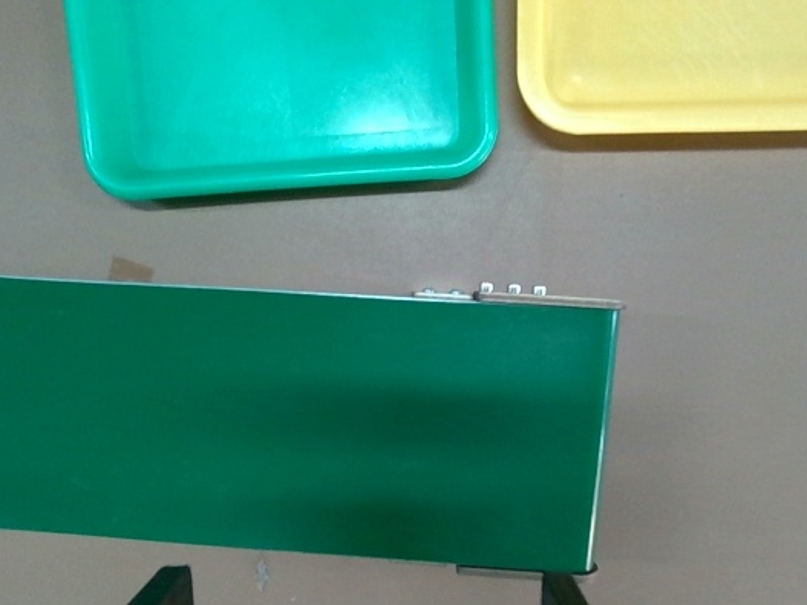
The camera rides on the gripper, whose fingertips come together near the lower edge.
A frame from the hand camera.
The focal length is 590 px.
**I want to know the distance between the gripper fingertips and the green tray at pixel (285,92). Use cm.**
I'd put it at 32.0 cm.

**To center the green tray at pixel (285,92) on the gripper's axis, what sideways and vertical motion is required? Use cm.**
Shift 6.6 cm to the left and 20.9 cm up.

